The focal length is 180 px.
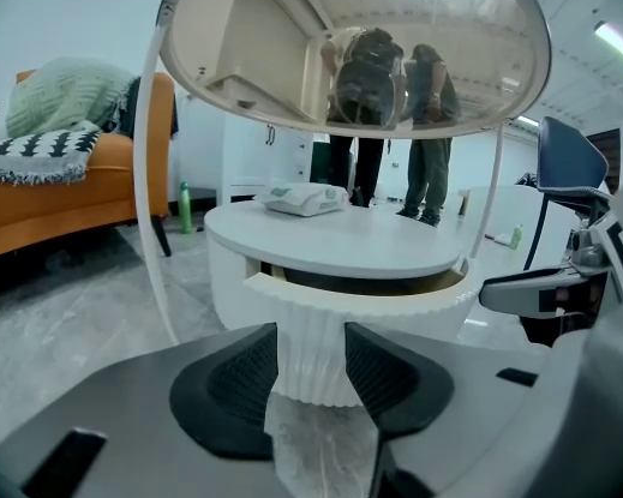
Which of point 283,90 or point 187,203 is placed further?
point 187,203

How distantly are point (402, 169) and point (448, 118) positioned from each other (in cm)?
502.2

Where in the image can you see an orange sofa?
(37, 202)

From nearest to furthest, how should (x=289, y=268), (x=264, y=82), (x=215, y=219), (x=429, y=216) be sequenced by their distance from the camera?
1. (x=289, y=268)
2. (x=215, y=219)
3. (x=264, y=82)
4. (x=429, y=216)

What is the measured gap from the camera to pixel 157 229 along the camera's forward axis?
0.457 meters

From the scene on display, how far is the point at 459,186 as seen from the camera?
3.849 metres

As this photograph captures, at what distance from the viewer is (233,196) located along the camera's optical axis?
866 mm

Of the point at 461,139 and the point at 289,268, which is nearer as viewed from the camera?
the point at 289,268

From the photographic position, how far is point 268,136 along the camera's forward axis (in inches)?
37.42

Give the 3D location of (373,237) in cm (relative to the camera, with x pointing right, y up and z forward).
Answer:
(7.8, 1.4, 21.7)

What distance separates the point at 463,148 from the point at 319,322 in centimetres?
584.8

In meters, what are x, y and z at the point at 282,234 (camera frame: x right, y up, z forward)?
(-0.031, 0.015, 0.191)

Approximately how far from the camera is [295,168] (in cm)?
133.7

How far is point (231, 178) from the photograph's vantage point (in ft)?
2.677

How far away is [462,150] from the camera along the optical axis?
3.496 metres

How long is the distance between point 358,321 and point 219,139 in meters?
0.954

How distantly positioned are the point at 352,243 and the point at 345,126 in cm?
50.7

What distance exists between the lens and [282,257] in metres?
0.140
